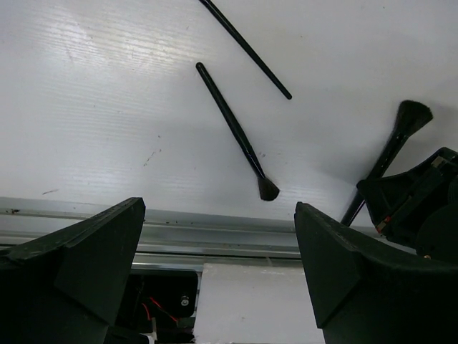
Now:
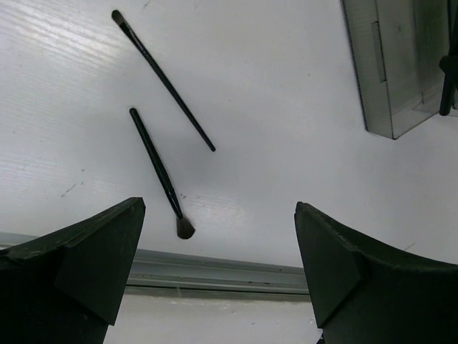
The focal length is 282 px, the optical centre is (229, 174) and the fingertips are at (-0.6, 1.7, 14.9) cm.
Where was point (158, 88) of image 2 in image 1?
[223, 37]
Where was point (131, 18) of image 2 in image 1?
out of view
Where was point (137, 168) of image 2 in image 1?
[211, 128]
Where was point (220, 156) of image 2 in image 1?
[297, 105]
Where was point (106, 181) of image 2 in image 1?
[182, 146]
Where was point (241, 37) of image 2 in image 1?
out of view
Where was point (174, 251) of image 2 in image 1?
[259, 216]
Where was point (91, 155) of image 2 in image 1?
[165, 120]
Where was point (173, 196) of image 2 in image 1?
[252, 155]
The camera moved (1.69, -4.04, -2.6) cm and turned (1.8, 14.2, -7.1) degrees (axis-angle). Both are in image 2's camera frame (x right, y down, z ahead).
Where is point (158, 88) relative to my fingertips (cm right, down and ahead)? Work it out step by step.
Match in image 1: (223, 37)
Lens distortion: small
Corrected for the turn = (223, 37) rotated by (-1.8, -14.2, 7.1) degrees = (169, 40)
Shift in y = 40 - 88 = -48 px
Pixels from centre = 40 - 174 = -134 px
Depth = (focal length * move down - pixels from centre * move ahead) / shift = (282 * (-4.04) - (-134) * (-2.6)) / (-48) = (-1139.28 - 348.4) / (-48) = -1487.68 / (-48) = 31.0 cm
Right of the camera = (x - centre x) * depth / focal length = (158 - 229) * 31.0 / 282 = -7.8 cm
Down from the camera = (y - centre y) * depth / focal length = (88 - 174) * 31.0 / 282 = -9.5 cm
Offset = (right, down, depth) - fingertips = (-7.8, -9.5, 31.0) - (-0.6, 1.7, 14.9) = (-7.2, -11.2, 16.1) cm
If I closed now, would that point be between the fingertips? no
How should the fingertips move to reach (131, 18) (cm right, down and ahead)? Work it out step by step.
Match in image 1: out of view, so can't triangulate
Estimated depth ≈ 27.3 cm
Right of the camera ≈ -9.6 cm
Down from the camera ≈ -15.3 cm
Offset = (right, down, depth) - fingertips = (-9.6, -15.3, 27.3) - (-0.6, 1.7, 14.9) = (-9.0, -17.0, 12.4) cm
If I closed now, would that point be between the fingertips? no
